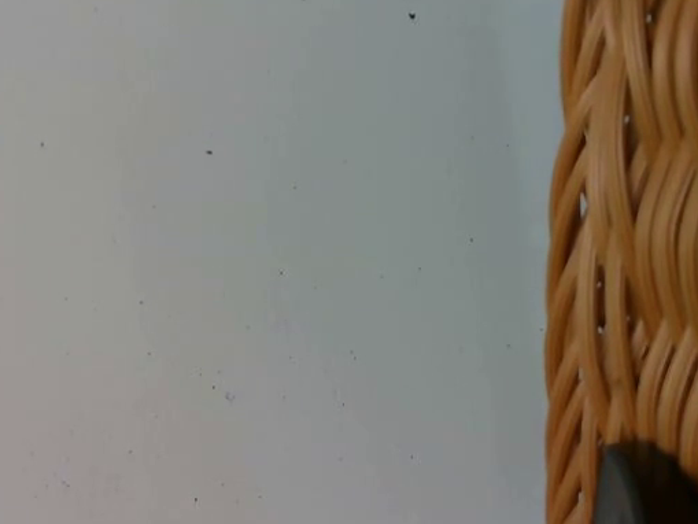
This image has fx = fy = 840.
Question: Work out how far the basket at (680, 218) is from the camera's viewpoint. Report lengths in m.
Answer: From where the picture was taken, the basket at (680, 218) is about 0.107 metres away.

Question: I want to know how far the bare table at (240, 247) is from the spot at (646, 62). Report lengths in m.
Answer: The spot at (646, 62) lies at a distance from the bare table at (240, 247) of about 0.190 metres.

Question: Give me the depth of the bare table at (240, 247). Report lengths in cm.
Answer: The z-distance from the camera to the bare table at (240, 247) is 28.3 centimetres.

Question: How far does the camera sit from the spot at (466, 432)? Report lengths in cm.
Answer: The estimated depth of the spot at (466, 432) from the camera is 31.3 centimetres.

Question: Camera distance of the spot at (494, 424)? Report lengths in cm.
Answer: The camera is separated from the spot at (494, 424) by 31.8 centimetres.

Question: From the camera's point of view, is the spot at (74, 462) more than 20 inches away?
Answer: nope

